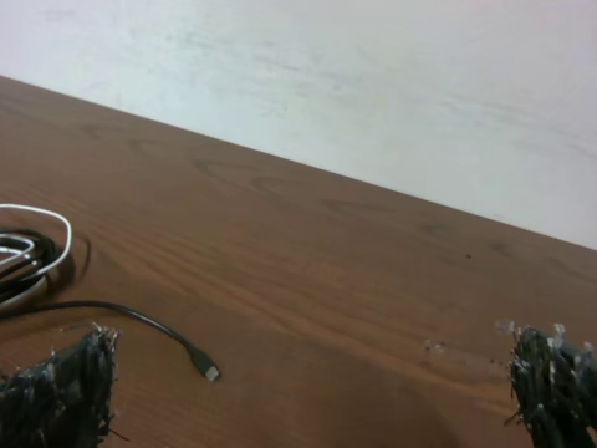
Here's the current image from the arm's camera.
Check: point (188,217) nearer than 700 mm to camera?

yes

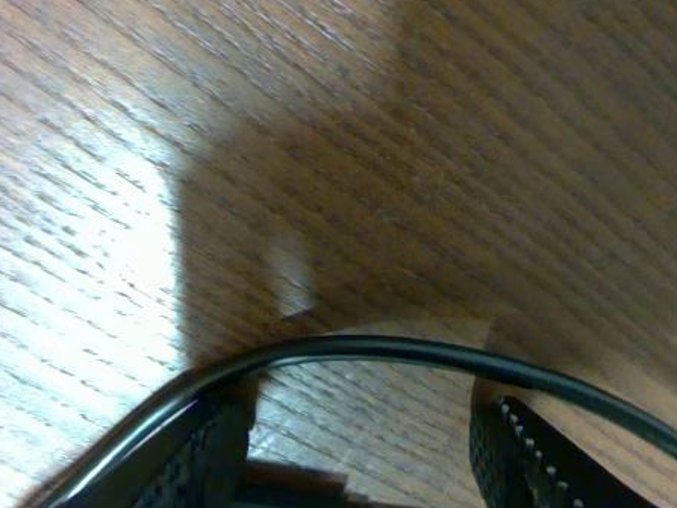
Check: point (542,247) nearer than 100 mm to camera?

yes

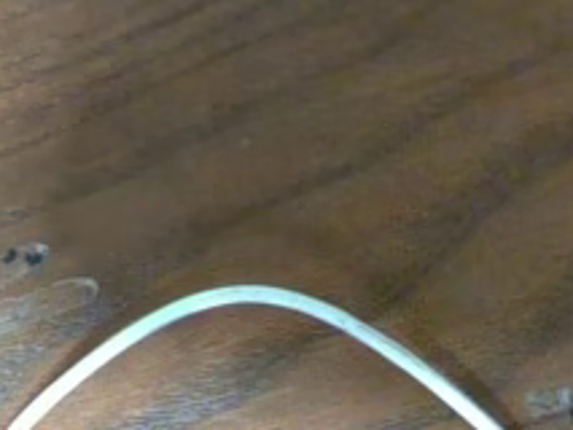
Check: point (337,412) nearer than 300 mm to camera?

yes

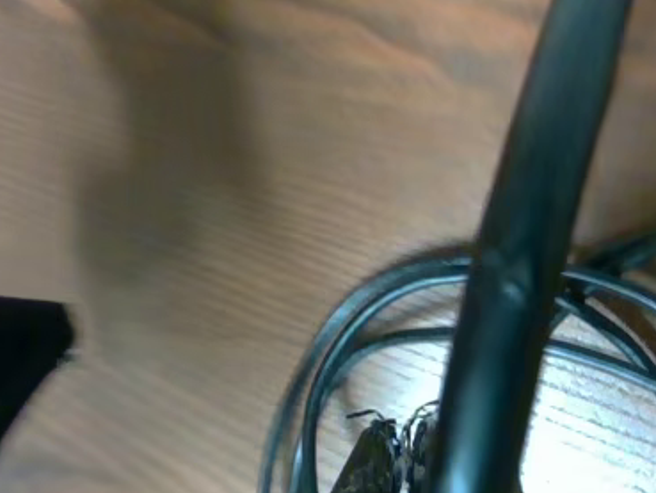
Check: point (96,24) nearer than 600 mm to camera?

yes

